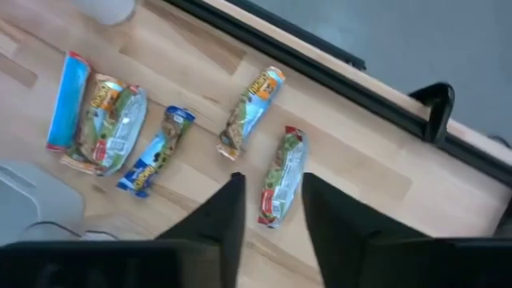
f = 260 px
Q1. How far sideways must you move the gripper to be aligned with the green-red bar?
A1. Estimate: 0.9 in right.

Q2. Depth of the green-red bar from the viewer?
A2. About 12.8 in from the camera.

